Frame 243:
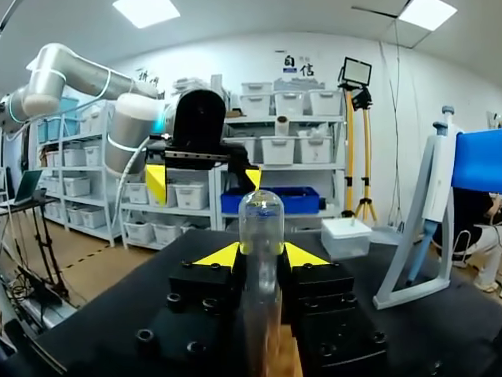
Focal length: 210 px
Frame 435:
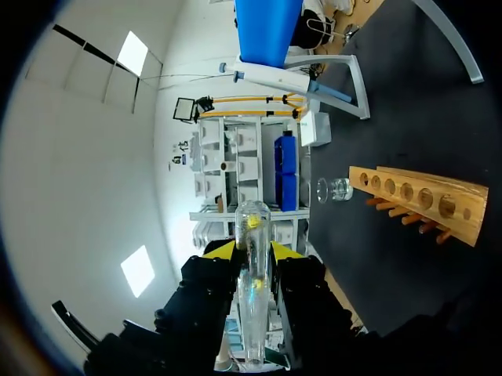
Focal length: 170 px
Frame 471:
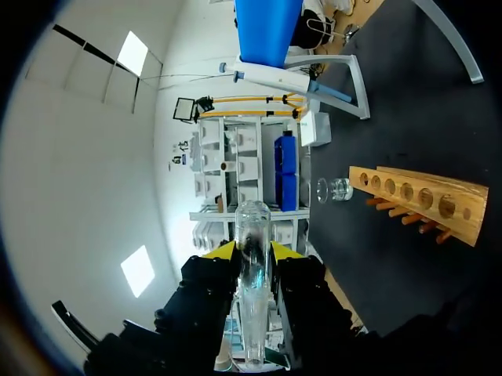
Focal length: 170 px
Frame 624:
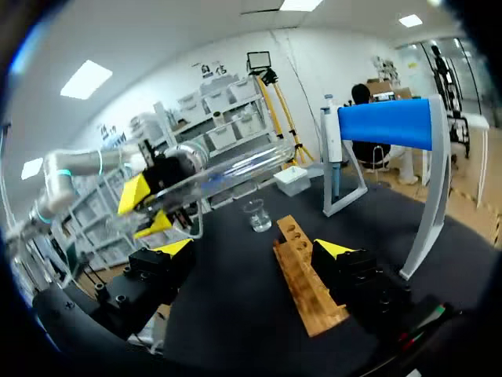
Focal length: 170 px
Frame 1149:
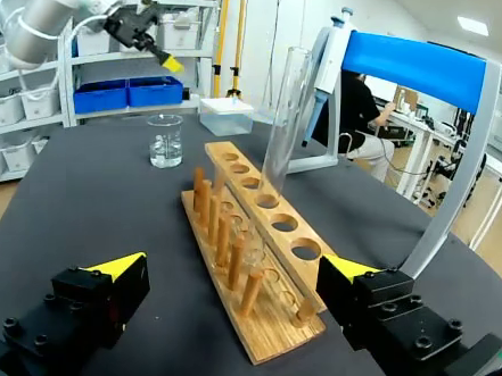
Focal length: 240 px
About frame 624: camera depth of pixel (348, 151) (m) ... 0.38
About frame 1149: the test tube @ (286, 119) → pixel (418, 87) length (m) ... 0.19
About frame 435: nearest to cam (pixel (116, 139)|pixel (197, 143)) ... pixel (116, 139)
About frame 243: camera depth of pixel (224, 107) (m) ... 0.27
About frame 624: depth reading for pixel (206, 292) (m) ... 0.33
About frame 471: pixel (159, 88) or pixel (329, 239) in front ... pixel (329, 239)
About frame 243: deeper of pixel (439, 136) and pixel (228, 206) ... pixel (228, 206)
